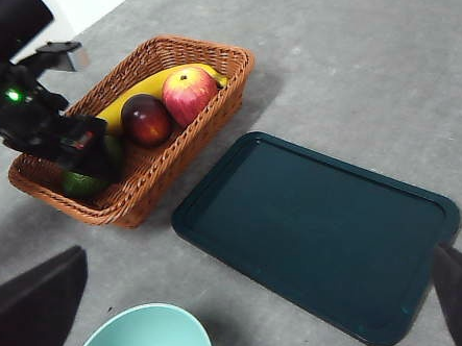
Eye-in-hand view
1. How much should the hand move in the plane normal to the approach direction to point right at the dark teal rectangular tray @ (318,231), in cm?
6.0 cm to the right, 18.1 cm down
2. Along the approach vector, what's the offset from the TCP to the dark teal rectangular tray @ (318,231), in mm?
308 mm
